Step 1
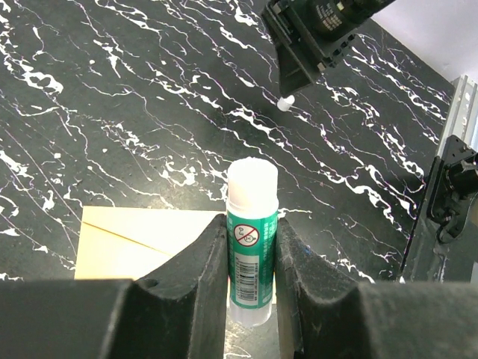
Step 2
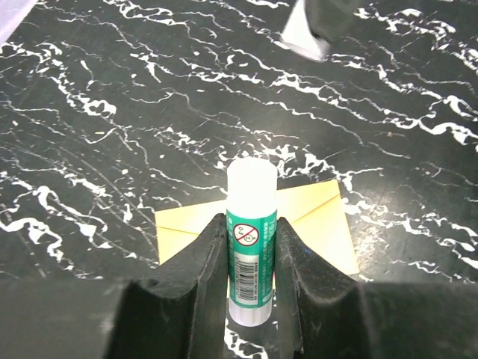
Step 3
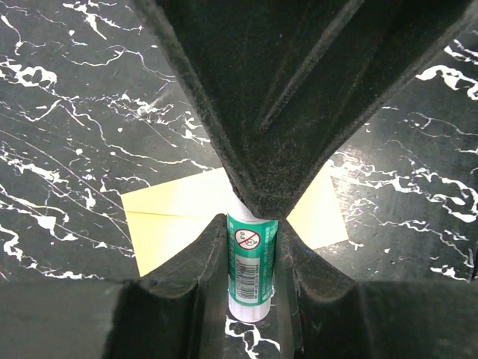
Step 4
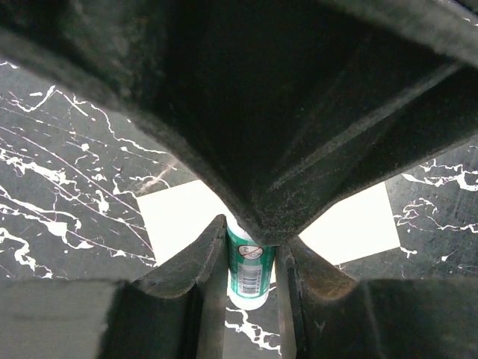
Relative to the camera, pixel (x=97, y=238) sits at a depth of 306 mm.
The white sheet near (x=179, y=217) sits 297 mm from the camera.
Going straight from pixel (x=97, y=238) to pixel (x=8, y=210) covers 88 mm.
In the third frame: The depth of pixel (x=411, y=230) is 341 mm.
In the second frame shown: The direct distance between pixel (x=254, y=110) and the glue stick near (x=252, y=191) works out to 328 mm.
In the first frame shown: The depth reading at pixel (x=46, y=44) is 413 mm.
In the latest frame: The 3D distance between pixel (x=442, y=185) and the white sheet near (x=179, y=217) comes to 244 mm.
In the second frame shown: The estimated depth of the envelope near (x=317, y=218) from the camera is 374 mm.
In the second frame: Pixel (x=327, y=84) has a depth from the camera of 428 mm.
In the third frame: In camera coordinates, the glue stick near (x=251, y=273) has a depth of 126 mm.
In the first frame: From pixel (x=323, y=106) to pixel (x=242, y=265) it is 448 mm.
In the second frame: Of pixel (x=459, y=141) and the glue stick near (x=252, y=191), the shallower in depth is the glue stick near (x=252, y=191).
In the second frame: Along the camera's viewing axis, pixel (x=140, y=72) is 447 mm out.
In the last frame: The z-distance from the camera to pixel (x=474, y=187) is 283 mm.
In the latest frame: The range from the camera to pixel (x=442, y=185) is 285 mm.
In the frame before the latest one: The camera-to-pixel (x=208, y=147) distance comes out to 354 mm.
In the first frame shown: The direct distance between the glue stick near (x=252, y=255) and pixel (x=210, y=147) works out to 321 mm.
